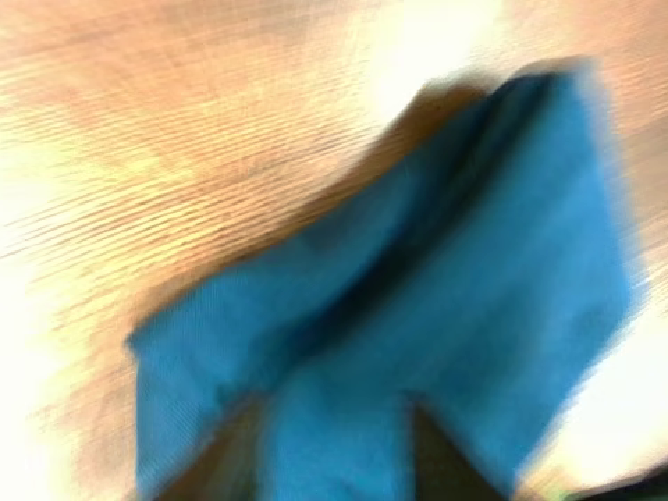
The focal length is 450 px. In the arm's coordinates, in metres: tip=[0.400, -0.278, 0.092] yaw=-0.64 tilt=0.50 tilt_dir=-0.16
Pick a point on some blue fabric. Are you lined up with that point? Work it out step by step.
Blue fabric: at (440, 299)
Spot straight below the gripper: (229, 285)
Error right in the picture ≈ 0.090 m
Error up in the picture ≈ -0.013 m
Picture right, in the arm's axes = (cos(yaw), sin(yaw)) = (cos(-0.64), sin(-0.64)) = (0.802, -0.597)
Picture up, in the arm's axes = (-sin(yaw), cos(yaw)) = (0.597, 0.802)
Move = error right × picture right + error up × picture up = 0.090 × (0.802, -0.597) + (-0.013) × (0.597, 0.802) = (0.064, -0.064) m
Target = tip + move = (0.400, -0.278) + (0.064, -0.064) = (0.464, -0.342) m
Length of the move = √(0.064² + (-0.064)²) = 0.091 m
Lined up (within 0.02 m)? 0.091 ≥ 0.02, so no
